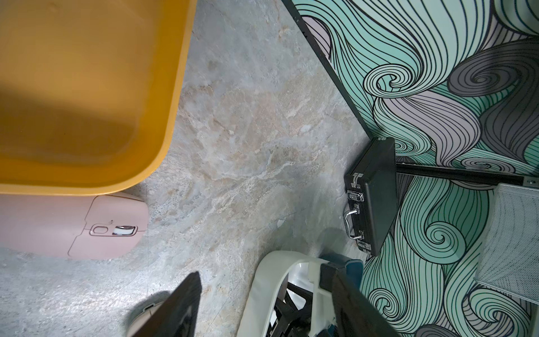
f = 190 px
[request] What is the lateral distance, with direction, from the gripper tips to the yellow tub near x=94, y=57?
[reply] Probably 14.9 centimeters to the left.
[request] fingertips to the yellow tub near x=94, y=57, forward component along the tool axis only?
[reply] 12.6 centimeters from the fingertips.
